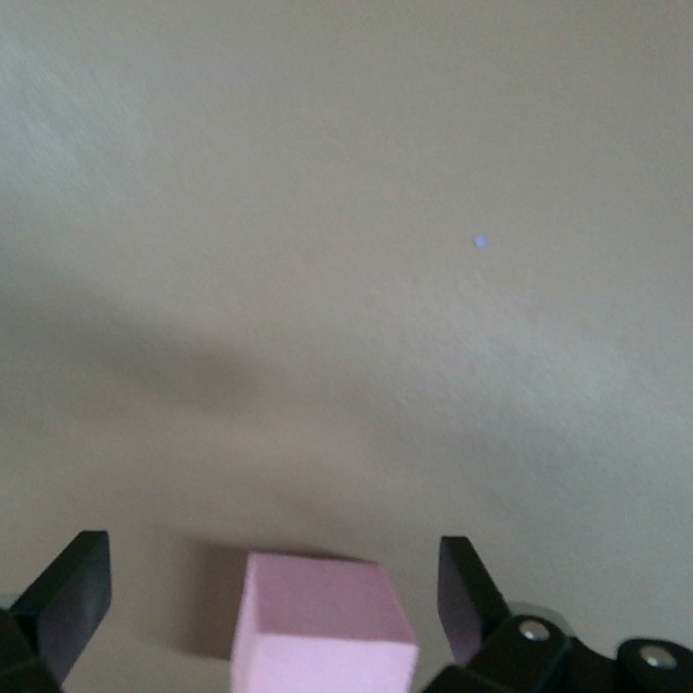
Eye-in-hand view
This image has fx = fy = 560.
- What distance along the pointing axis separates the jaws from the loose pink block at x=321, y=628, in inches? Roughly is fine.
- approximately 2 inches
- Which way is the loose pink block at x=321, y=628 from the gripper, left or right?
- right
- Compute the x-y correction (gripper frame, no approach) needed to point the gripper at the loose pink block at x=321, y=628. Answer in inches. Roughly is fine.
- 1 inch right, then 2 inches down
